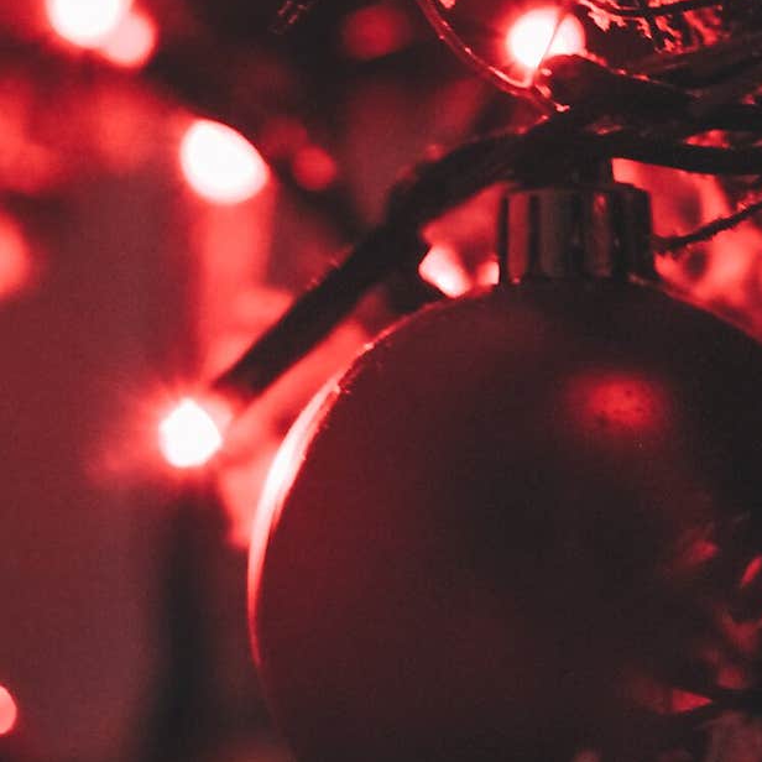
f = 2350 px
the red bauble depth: 21.0 centimetres
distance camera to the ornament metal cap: 22.9 centimetres
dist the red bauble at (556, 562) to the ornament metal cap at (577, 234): 3.6 centimetres
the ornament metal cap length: 1.5 centimetres
